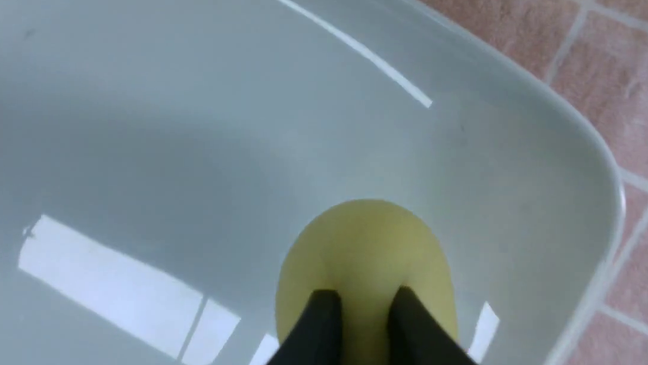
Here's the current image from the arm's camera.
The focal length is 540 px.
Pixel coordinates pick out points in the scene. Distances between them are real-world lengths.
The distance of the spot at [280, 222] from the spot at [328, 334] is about four inches.
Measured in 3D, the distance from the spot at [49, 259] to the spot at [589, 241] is eight inches.
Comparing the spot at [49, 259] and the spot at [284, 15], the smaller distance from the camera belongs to the spot at [284, 15].
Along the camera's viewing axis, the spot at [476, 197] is seven inches out.
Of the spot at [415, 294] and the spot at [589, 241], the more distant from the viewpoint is the spot at [589, 241].
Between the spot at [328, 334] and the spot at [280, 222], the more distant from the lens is the spot at [280, 222].
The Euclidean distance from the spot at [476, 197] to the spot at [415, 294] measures three inches.
